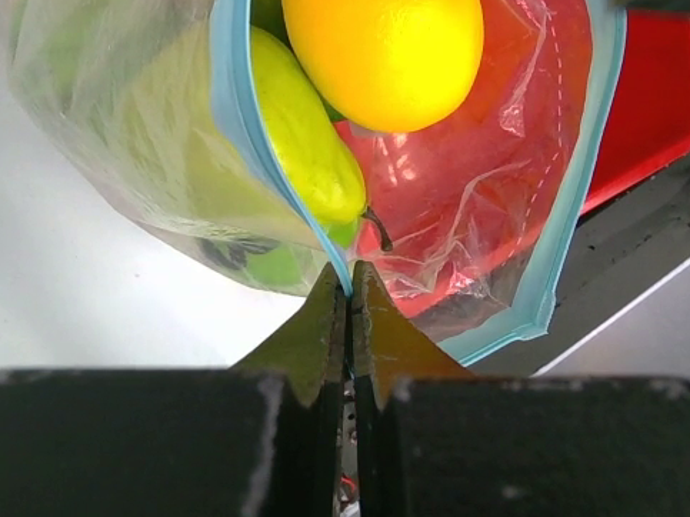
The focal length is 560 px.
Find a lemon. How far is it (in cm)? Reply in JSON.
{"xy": [382, 4], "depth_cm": 16.1}
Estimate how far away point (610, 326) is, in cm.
55.6
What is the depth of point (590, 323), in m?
0.541
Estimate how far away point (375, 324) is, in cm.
9.9
